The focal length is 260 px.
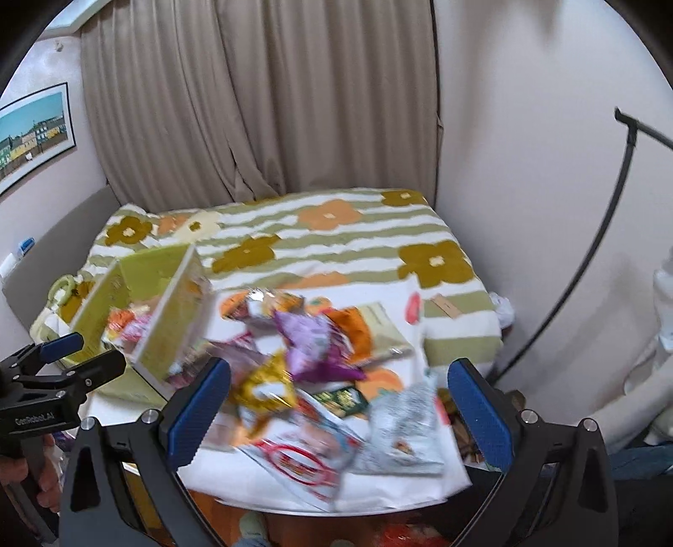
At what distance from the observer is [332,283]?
0.81 meters

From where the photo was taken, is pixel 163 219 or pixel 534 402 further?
pixel 163 219

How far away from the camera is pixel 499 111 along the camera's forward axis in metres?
0.61

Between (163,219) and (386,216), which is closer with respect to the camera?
(386,216)

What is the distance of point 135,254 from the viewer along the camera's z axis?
470 millimetres

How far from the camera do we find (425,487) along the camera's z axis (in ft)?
0.72

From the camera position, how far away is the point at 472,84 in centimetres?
70.1

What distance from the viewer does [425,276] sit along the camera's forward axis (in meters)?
0.79

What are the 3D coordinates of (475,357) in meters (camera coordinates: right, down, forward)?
(0.365, 0.184, 0.597)

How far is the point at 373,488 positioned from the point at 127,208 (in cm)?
179.3

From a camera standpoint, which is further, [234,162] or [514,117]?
[234,162]

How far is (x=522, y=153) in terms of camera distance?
0.58m

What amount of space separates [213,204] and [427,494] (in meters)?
1.77

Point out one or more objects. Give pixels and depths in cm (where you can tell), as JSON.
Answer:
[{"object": "dark curved rod", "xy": [614, 197]}, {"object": "purple bag", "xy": [313, 341], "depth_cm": 33.5}, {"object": "green-striped bedspread", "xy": [337, 240], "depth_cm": 99.9}]

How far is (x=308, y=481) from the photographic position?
217 millimetres

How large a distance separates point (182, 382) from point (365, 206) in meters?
1.09

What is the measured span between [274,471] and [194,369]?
0.15 meters

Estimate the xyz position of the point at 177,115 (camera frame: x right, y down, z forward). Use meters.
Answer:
(-0.928, -0.995, 1.029)
